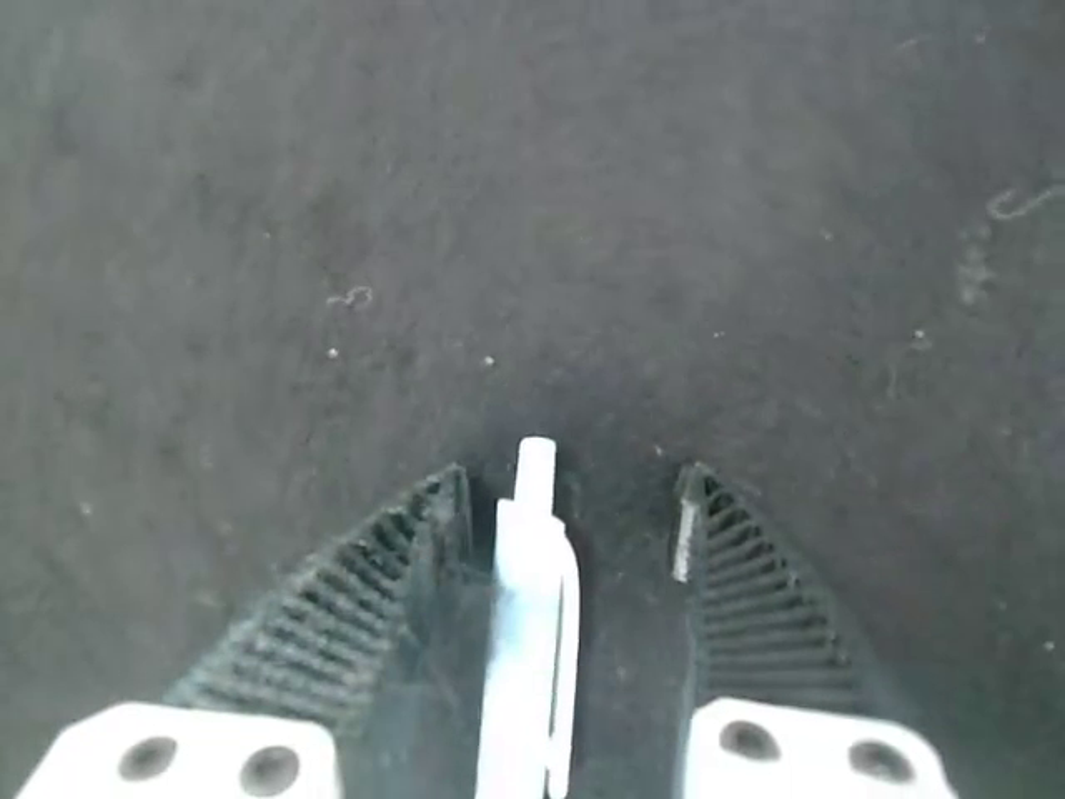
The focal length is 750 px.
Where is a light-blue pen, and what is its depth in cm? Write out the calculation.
Pixel: (534, 598)
Edges: (494, 616), (578, 623)
Size in pixels = √((578 - 494)² + (623 - 616)²) = 84 px
Real size ≈ 1.4 cm
Distance = focal length × real size / size in pixels = 750 × 1.4 / 84 = 12.5 cm
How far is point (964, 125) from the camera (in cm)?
11.4
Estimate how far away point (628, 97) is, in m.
0.116
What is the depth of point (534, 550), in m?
0.120
